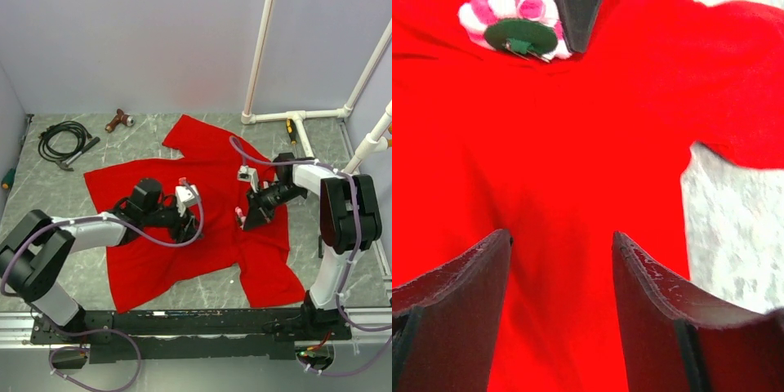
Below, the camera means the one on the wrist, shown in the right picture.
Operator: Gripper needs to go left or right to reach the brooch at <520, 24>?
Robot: left
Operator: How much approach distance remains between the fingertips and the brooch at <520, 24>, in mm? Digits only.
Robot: 115
